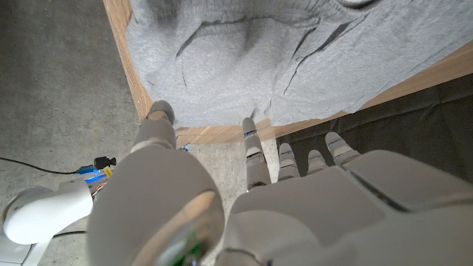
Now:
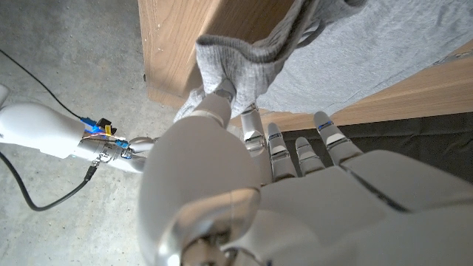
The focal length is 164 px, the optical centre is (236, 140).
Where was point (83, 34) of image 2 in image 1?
[67, 103]
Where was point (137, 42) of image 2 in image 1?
[123, 93]
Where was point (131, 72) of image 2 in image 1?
[125, 124]
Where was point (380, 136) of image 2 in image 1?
[397, 114]
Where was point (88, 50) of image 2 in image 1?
[76, 118]
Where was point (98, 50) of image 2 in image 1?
[86, 114]
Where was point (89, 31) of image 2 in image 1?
[72, 98]
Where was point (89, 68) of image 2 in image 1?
[81, 135]
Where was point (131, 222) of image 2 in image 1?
out of view
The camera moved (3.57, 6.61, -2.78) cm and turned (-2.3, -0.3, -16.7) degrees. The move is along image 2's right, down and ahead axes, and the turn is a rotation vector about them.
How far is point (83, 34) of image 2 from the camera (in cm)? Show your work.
Same point in image 1: (67, 103)
Lens distortion: small, but non-square pixels can throw off triangulation
Depth by eye ≈ 86.7 cm
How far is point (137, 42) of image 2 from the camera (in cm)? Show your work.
Same point in image 1: (123, 93)
Lens distortion: small, but non-square pixels can throw off triangulation
Depth by eye ≈ 96.6 cm
